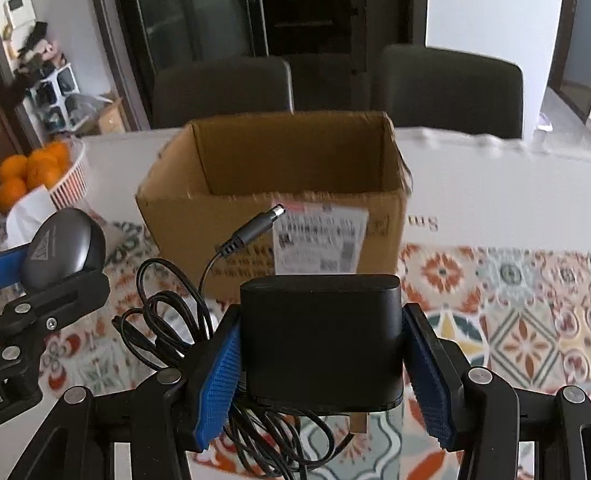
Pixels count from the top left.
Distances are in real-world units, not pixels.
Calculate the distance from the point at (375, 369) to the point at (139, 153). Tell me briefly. Roughly 27.7 in in a straight line.
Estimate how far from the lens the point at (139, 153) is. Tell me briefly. I'd say 25.7 in.
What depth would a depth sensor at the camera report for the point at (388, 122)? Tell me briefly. About 12.6 in from the camera.
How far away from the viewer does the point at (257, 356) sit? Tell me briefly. About 3.9 in.
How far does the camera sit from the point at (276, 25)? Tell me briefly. 62.0 in from the camera.
